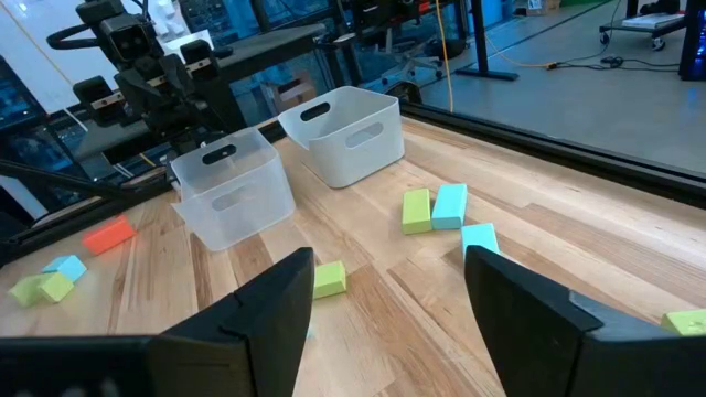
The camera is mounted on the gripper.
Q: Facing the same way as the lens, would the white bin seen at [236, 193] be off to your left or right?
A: left
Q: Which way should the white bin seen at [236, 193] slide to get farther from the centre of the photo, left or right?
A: left
